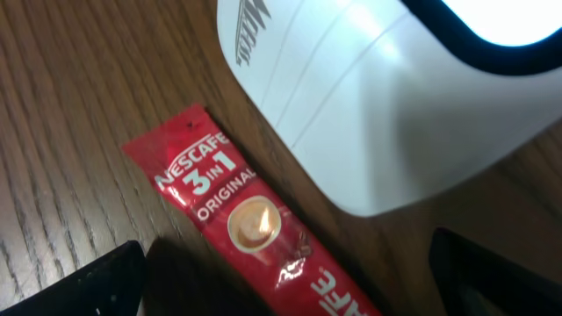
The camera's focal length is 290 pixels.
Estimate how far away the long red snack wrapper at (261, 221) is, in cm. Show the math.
True size ~ 2.8 cm
Opposite edges: (223, 254), (283, 203)
Apparent size = sqrt((283 - 223)**2 + (254 - 203)**2) = 79 px
Distance from the camera = focal length * true size / apparent size = 290 * 2.8 / 79 = 10.3 cm
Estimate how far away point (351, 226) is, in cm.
10.9
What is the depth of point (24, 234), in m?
0.100
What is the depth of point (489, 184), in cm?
11.8
